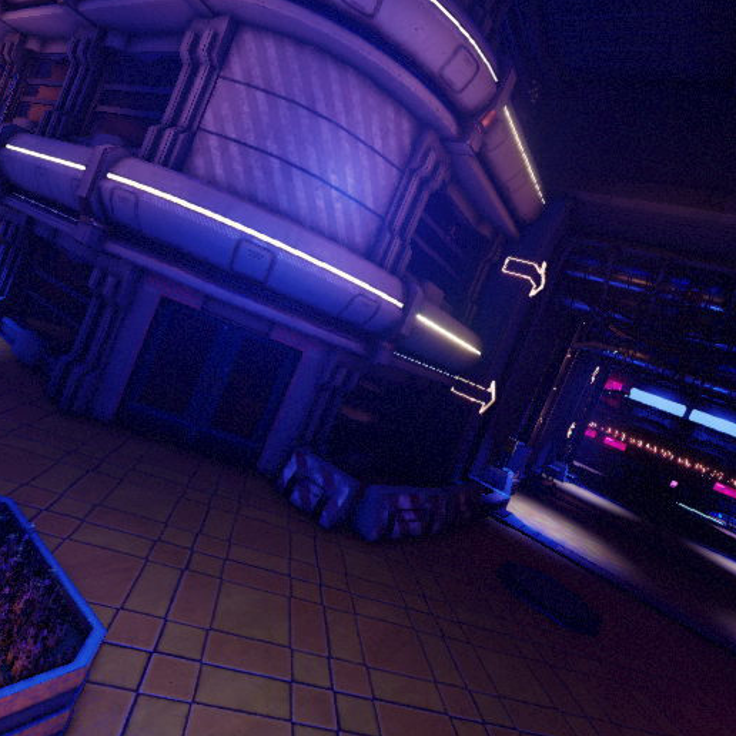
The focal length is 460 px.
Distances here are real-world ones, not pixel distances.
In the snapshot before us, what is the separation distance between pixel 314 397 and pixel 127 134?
284 inches

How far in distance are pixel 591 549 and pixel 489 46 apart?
13.7 meters

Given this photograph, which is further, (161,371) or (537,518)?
(537,518)

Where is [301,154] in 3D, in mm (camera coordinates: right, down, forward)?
(-1171, -3803, 8127)

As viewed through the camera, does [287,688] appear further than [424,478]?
No

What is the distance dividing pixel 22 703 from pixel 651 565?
17582mm

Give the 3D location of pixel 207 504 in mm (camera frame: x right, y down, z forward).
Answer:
(-2511, 2138, 7290)

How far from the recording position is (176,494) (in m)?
7.20

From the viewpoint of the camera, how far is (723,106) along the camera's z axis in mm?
10910

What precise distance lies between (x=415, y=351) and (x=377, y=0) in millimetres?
6565

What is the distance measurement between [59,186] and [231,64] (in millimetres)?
3948

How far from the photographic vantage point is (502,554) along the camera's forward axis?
34.2 ft

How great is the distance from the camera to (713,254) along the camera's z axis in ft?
41.1

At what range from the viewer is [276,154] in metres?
8.06

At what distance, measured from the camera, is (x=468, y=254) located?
13058 millimetres

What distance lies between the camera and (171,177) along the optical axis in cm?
742

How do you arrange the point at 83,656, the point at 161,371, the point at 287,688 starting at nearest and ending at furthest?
the point at 83,656 → the point at 287,688 → the point at 161,371

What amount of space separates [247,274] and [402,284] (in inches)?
120

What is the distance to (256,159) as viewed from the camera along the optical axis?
8.10m

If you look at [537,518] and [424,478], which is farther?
[537,518]

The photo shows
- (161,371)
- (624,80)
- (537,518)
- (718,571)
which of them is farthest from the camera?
(718,571)

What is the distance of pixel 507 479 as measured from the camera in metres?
15.2

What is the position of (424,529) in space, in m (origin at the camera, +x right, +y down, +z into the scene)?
(1.19, 3.37, 9.52)
